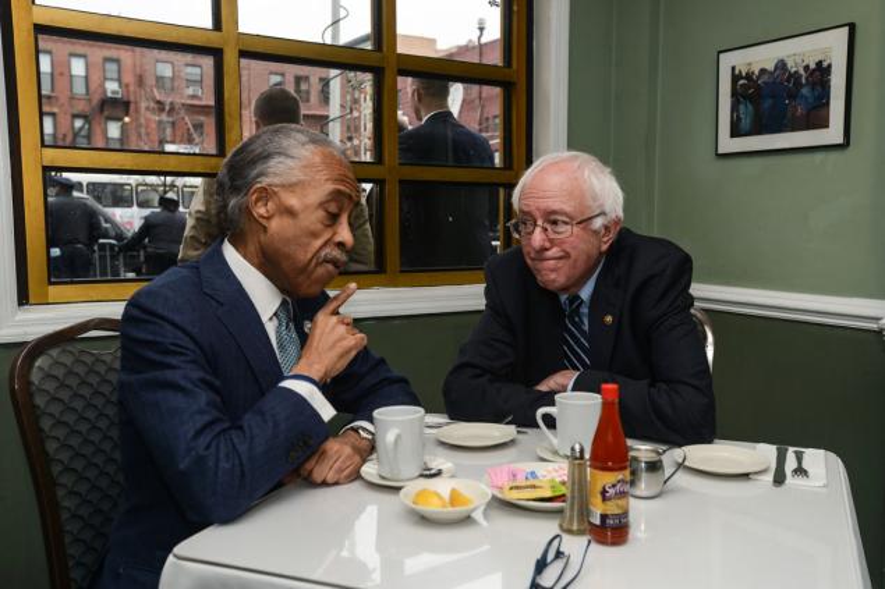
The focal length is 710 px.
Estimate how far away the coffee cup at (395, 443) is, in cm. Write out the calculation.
Opposite edges: (399, 405), (399, 481)
Physical span across the line of sight ≈ 12.7 cm
Span in the image = 481 - 405 = 76 px
Depth = focal length · physical span / span in the image = 710 · 12.7 / 76 = 118.6 cm
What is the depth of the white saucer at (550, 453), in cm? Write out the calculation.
Opposite edges: (536, 450), (567, 457)
Physical span across the line of sight ≈ 6.1 cm
Span in the image = √((567 - 536)² + (457 - 450)²) = 32 px
Depth = focal length · physical span / span in the image = 710 · 6.1 / 32 = 135.3 cm
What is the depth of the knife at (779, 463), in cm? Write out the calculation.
Opposite edges: (781, 445), (779, 486)
Physical span across the line of sight ≈ 7.2 cm
Span in the image = √((781 - 779)² + (486 - 445)²) = 41 px
Depth = focal length · physical span / span in the image = 710 · 7.2 / 41 = 124.7 cm
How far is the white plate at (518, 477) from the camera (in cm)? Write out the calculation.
Opposite edges: (485, 477), (566, 480)
Physical span across the line of sight ≈ 11.9 cm
Span in the image = √((566 - 485)² + (480 - 477)²) = 81 px
Depth = focal length · physical span / span in the image = 710 · 11.9 / 81 = 104.3 cm
